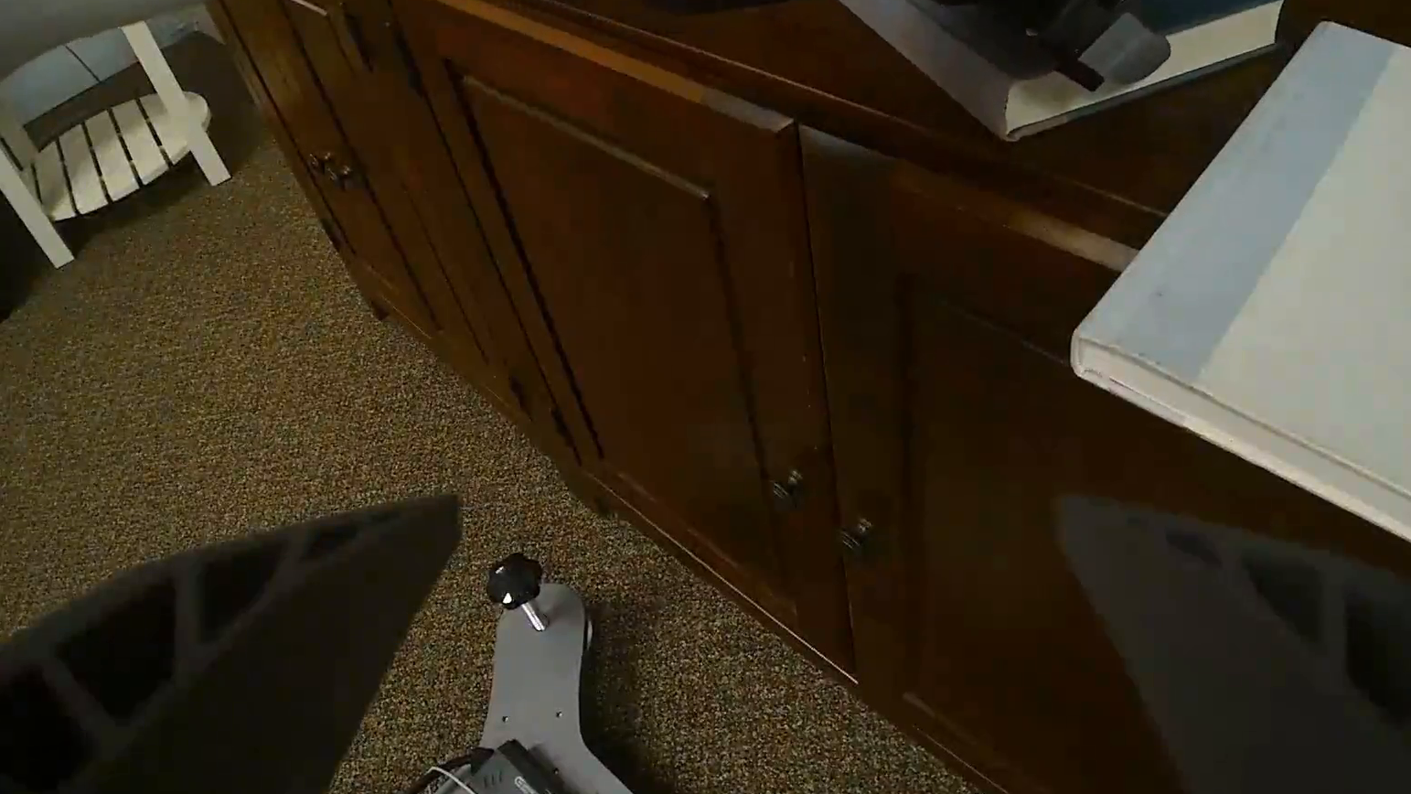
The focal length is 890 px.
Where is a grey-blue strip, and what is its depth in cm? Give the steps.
Pixel: (1249, 198)
Opposite edges: (1209, 165), (1296, 220)
Size in the image = sqrt((1296 - 1209)^2 + (220 - 165)^2) = 103 px
Physical size: about 3.7 cm
Distance from the camera = focal length * physical size / size in the image = 890 * 3.7 / 103 = 32.0 cm
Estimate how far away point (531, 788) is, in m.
0.801
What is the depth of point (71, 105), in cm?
224.3
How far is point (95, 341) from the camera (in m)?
1.575
